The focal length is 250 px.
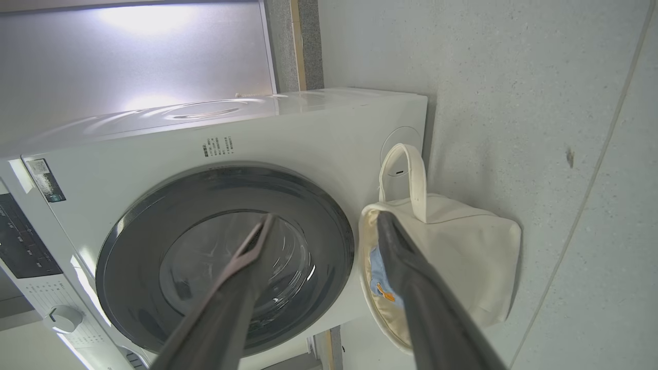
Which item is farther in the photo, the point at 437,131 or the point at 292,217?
the point at 437,131

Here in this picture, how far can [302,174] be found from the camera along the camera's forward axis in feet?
1.581

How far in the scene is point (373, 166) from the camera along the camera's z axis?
0.526 metres

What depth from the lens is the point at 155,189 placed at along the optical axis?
0.380 metres

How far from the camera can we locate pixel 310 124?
0.451 metres

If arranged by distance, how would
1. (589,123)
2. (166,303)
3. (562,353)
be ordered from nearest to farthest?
(589,123) < (562,353) < (166,303)

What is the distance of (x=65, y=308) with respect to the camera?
1.473ft

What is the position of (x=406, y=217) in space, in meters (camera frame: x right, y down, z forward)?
(0.132, 0.055, 0.425)

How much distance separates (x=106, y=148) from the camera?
0.367m

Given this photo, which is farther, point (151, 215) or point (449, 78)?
point (449, 78)

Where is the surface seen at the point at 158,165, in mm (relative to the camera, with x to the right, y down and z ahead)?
(-270, -29, 398)

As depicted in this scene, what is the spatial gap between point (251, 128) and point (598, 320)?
591mm

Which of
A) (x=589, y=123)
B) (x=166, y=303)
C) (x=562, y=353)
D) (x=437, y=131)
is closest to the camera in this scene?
(x=589, y=123)

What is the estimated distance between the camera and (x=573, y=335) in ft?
1.206

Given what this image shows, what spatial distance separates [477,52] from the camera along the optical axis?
466mm

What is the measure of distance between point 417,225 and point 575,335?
0.293 meters

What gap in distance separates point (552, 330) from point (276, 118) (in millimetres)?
581

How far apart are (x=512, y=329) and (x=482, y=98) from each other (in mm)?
448

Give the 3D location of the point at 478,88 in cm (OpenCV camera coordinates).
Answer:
(28.9, -18.3, 47.8)

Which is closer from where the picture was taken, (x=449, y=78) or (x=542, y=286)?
(x=542, y=286)

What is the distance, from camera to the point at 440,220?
1.366 feet

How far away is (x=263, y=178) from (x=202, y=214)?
0.126 m

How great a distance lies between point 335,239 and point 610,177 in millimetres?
428
